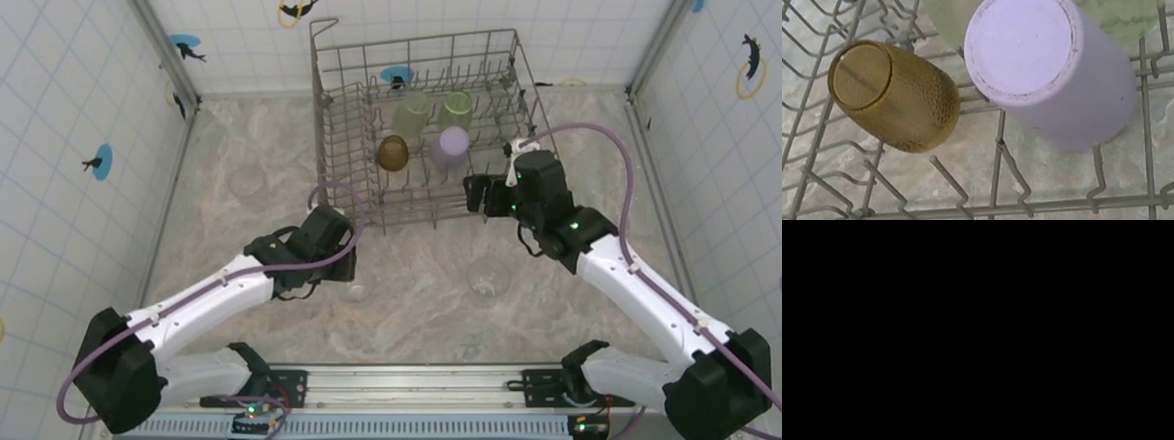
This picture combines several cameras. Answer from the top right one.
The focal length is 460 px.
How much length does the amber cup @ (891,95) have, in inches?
3.8

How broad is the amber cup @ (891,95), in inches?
2.5

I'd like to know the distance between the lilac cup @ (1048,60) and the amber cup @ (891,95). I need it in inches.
5.1

